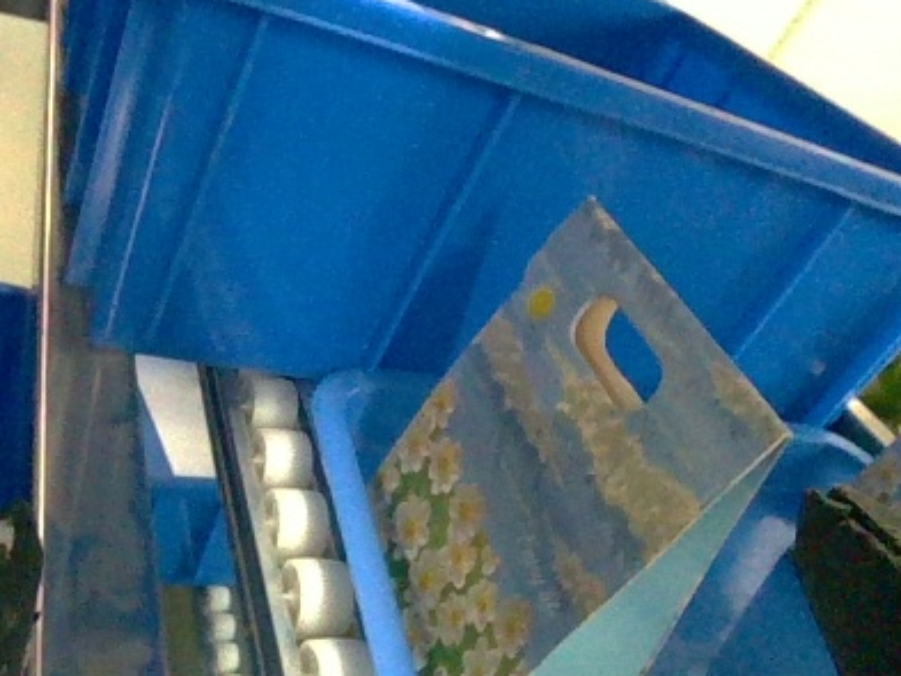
What's the horizontal offset of the gift bag seen at (560, 482) from the tool tip in this view? I need it in cm. No need to be exact. 6 centimeters right
In the direction the gripper is pointing, how far off is the gift bag seen at (560, 482)? I need it in cm. No need to be exact. 15 centimeters
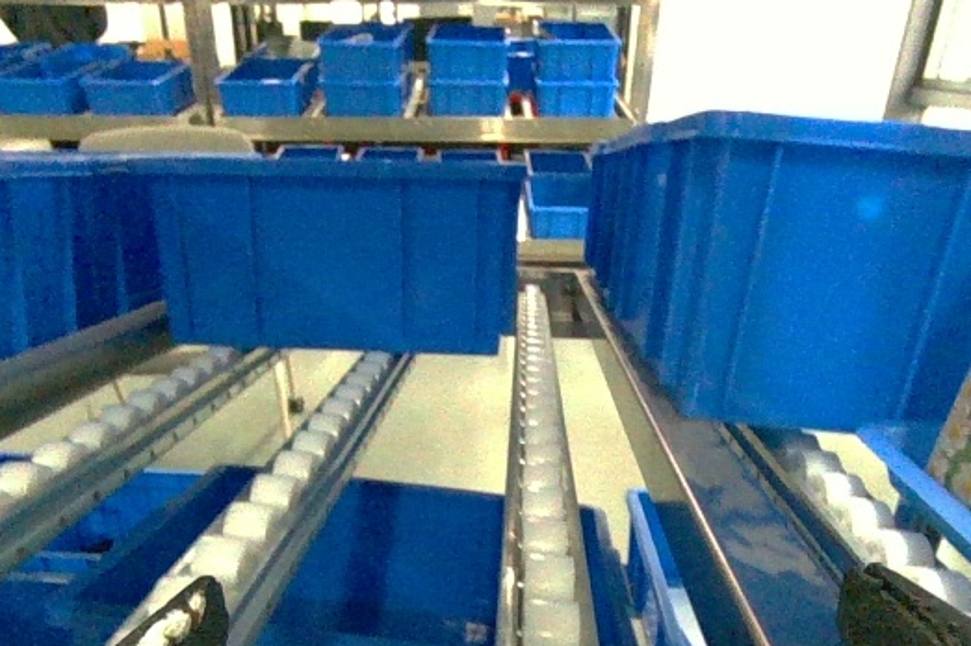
What's the horizontal offset of the bigger blue bin seen at (812, 268) from the tool tip in this view? I need it in cm. No need to be exact. 18 centimeters right
In the direction the gripper is pointing, how far off is the conveyor seen at (537, 509)? I need it in cm. No need to be exact. 27 centimeters
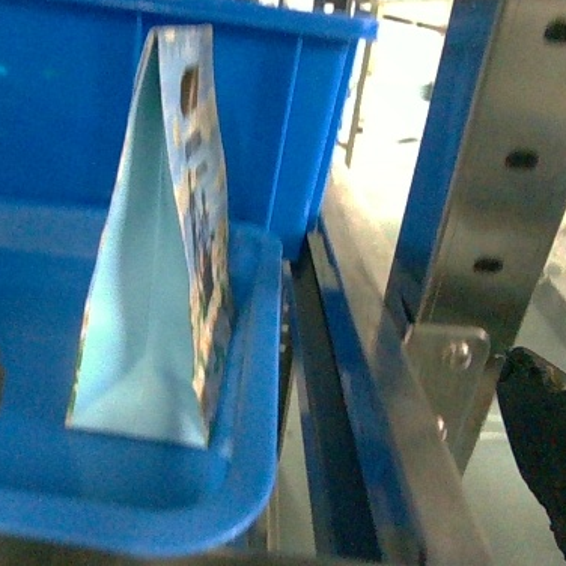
What's the horizontal offset of the gift bag seen at (155, 249) from the tool tip in this view? I need it in cm. No need to be exact. 3 centimeters left
In the direction the gripper is pointing, how far off is the gift bag seen at (155, 249)? I need it in cm. No need to be exact. 13 centimeters
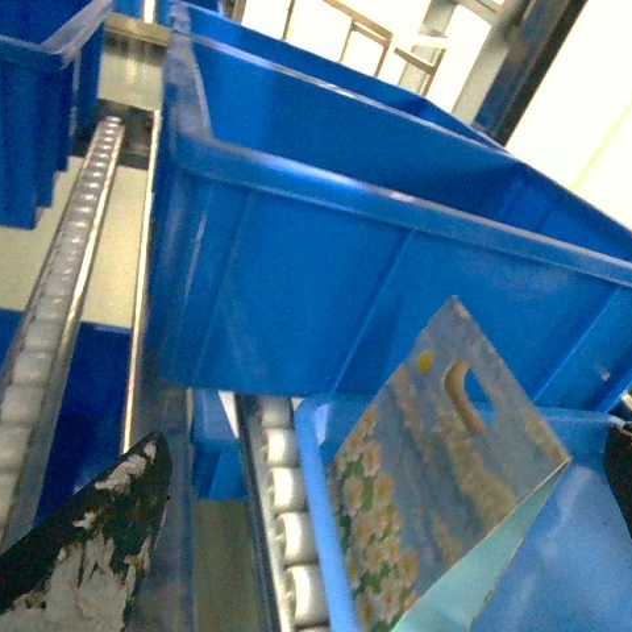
What's the horizontal offset of the handle cut-out seen at (464, 396) from the tool tip in this view? I need it in cm. No need to be exact. 5 centimeters right
In the direction the gripper is pointing, how far off is the handle cut-out seen at (464, 396)? I need it in cm. No need to be exact. 13 centimeters
